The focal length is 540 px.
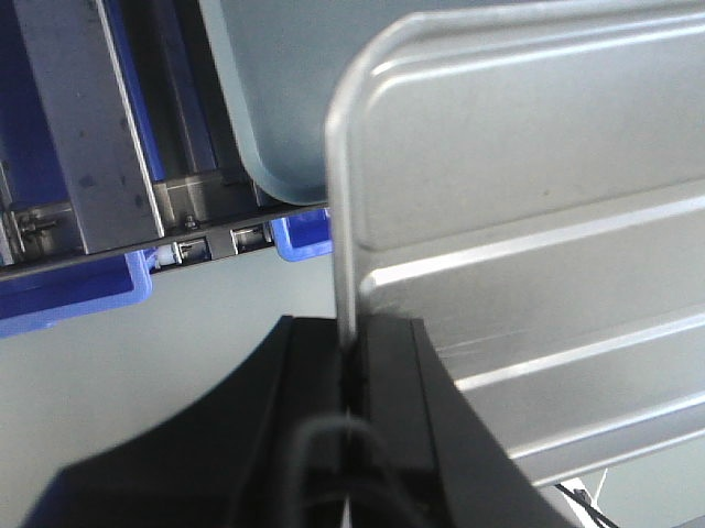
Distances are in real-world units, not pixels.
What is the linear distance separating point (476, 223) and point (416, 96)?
0.04 m

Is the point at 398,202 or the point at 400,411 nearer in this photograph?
the point at 400,411

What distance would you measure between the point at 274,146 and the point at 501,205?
16.6cm

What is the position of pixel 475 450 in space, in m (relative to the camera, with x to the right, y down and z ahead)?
(0.018, 0.029, 0.074)

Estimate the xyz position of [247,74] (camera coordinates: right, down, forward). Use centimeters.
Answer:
(-4.7, -8.4, 27.7)

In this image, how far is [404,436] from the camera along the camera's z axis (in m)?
0.08

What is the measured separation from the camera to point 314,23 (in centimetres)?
27.7

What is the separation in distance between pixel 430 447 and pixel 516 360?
0.317 ft

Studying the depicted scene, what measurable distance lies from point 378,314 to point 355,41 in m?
0.19

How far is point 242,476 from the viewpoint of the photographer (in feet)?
0.20

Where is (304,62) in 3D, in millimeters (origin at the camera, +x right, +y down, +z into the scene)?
(-18, -91, 282)

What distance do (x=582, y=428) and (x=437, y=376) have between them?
120mm

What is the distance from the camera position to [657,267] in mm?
168

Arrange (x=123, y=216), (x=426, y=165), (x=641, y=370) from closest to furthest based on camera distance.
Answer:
(x=426, y=165), (x=641, y=370), (x=123, y=216)

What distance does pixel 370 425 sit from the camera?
7.9cm

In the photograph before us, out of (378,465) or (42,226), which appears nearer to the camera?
(378,465)

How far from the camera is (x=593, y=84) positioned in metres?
0.13

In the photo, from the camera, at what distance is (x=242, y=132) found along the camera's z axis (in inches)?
10.68

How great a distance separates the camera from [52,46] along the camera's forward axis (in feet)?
0.81

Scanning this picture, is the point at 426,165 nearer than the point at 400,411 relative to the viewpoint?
No

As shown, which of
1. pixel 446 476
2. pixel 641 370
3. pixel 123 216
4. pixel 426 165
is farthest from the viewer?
pixel 123 216

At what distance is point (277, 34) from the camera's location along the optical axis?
0.28 meters
